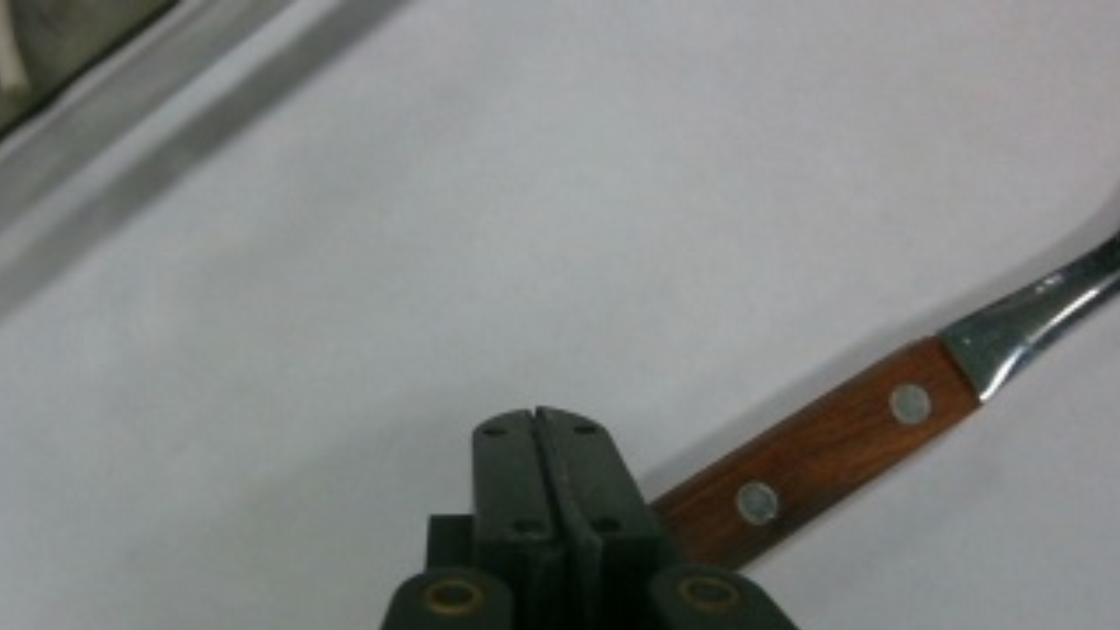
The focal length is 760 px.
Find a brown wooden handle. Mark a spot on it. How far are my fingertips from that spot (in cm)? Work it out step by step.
Where the fingertips would meet: at (537, 471), depth ≈ 11.4 cm
Brown wooden handle: at (764, 491), depth ≈ 11.1 cm
Forward = object depth − fingertip depth = 11.1 − 11.4 = -0.3 cm
Right of the fingertips ≈ 3.3 cm
Down from the fingertips ≈ 0.3 cm
Total distance = √(forward² + right² + down²) = √((-0.3)² + 3.3² + 0.3²) = 3.3 cm
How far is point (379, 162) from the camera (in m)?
0.13
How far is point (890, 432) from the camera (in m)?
0.12
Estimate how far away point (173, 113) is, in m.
0.13
